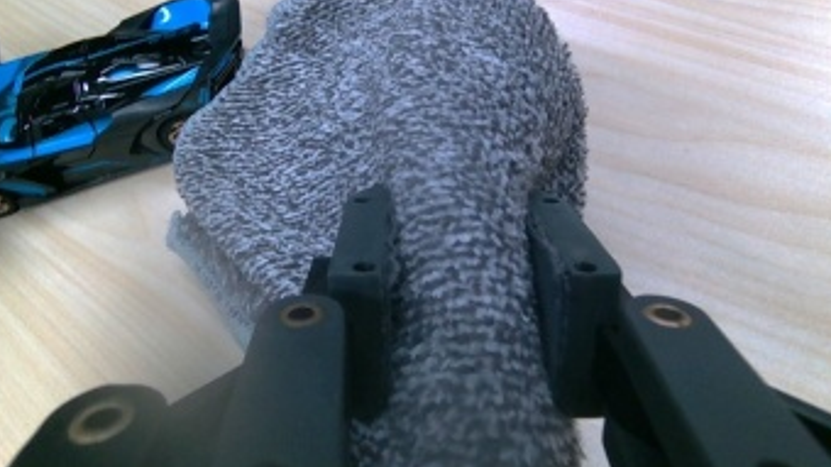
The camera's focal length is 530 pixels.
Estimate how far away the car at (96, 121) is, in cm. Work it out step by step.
Actual span ≈ 5.5 cm
Endpoints: (63, 48), (121, 175)
Span in the image = √((121 - 63)² + (175 - 48)²) = 140 px
Distance = focal length × actual span / span in the image = 530 × 5.5 / 140 = 20.8 cm
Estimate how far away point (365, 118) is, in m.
0.118
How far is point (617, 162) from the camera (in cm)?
17.5
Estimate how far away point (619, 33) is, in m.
0.202
